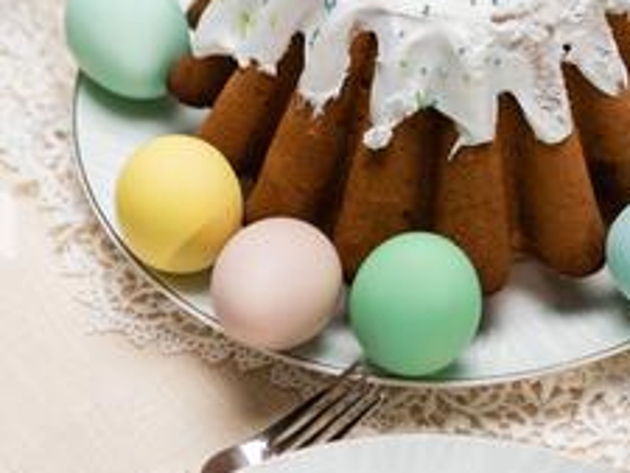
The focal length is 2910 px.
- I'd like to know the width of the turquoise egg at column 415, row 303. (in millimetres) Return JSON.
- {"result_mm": 47}
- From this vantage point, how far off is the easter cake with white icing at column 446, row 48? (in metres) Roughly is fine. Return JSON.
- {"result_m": 1.05}
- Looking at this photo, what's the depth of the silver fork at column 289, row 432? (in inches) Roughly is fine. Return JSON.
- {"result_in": 41}
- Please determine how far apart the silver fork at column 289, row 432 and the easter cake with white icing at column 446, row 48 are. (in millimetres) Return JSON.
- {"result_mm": 147}
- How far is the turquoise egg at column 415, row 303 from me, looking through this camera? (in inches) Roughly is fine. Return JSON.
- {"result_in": 40}
